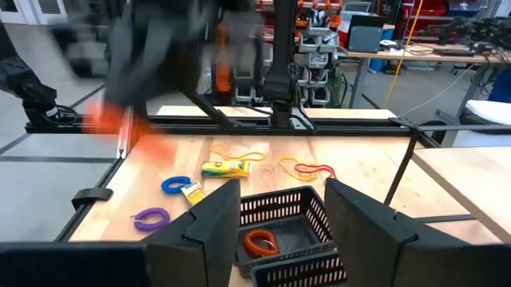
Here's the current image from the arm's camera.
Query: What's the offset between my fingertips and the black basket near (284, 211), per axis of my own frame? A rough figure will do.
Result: The fingertips need to go 3 cm to the right, 20 cm down and 26 cm forward.
